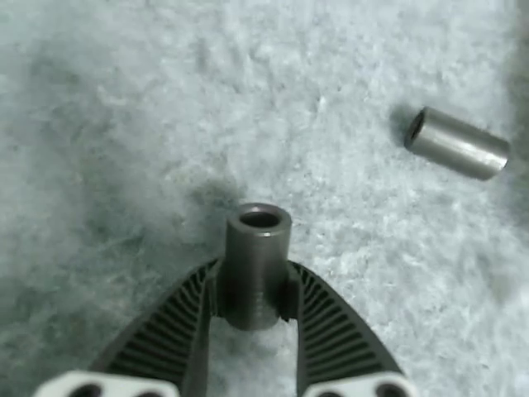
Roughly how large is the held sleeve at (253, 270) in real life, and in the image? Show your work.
Physical size ~ 3.7 cm
Edge pixels: (245, 330), (263, 203)
Apparent size = sqrt((263 - 245)**2 + (330 - 203)**2) = 128 px
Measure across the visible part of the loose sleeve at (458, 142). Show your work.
Physical size ~ 1.8 cm
Edge pixels: (448, 167), (467, 123)
Apparent size = sqrt((467 - 448)**2 + (167 - 123)**2) = 48 px
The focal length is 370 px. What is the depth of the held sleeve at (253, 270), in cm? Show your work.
Depth = focal length * physical size / apparent size = 370 * 3.7 / 128 = 10.7 cm
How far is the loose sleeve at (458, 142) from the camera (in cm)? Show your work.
Depth = focal length * physical size / apparent size = 370 * 1.8 / 48 = 13.9 cm
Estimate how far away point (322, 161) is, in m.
0.146
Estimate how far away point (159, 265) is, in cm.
12.7
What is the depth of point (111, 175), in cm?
13.4
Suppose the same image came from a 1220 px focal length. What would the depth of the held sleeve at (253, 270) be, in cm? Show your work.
Depth = focal length * physical size / apparent size = 1220 * 3.7 / 128 = 35.3 cm
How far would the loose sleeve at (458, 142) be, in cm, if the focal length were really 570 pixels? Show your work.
Depth = focal length * physical size / apparent size = 570 * 1.8 / 48 = 21.4 cm
